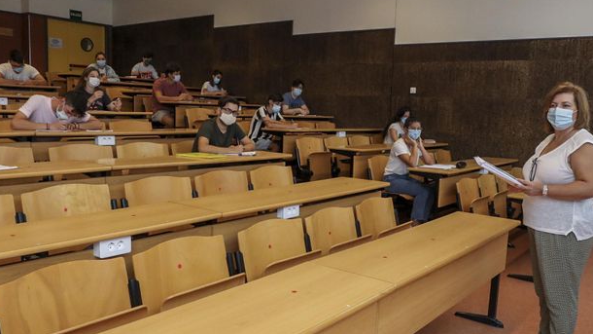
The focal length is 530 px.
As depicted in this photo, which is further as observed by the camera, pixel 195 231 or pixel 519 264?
pixel 519 264

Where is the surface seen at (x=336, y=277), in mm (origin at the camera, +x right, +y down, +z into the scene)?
(170, 461, 2225)

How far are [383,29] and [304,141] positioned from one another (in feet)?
10.3

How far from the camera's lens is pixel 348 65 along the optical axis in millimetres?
9300

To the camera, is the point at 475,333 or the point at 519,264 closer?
the point at 475,333

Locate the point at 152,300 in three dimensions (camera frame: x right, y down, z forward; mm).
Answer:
(-608, 564, 2257)

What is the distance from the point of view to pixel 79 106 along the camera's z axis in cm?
514

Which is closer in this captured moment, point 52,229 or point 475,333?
point 52,229

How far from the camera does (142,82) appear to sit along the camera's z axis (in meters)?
10.6

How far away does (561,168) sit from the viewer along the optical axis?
8.48 ft

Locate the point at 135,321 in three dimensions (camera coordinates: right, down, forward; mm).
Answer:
(-517, 499, 1720)

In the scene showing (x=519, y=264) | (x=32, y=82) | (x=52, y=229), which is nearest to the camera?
(x=52, y=229)

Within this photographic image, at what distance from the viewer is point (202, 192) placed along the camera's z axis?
13.4 ft

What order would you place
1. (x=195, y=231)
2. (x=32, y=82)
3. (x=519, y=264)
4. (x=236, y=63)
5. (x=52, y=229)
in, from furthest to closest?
(x=236, y=63) → (x=32, y=82) → (x=519, y=264) → (x=195, y=231) → (x=52, y=229)

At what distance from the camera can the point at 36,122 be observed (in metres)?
4.97

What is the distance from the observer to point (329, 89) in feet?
31.6

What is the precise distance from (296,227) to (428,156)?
3.41 meters

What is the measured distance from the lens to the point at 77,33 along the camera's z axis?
47.0ft

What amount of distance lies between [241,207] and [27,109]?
2699mm

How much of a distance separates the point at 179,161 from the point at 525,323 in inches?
113

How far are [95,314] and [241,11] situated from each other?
9.75 m

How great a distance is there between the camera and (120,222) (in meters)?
2.74

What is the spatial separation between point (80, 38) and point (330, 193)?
1256 cm
